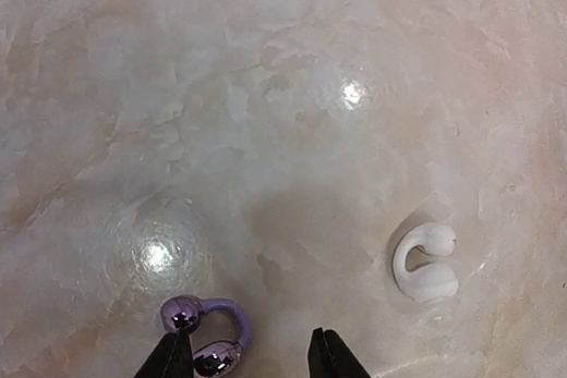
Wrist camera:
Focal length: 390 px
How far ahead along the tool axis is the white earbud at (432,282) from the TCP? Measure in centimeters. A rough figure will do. About 2 centimeters
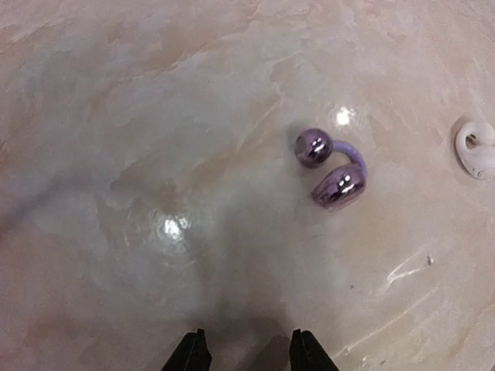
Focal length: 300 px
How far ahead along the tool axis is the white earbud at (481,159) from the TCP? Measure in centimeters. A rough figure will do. About 4 centimeters
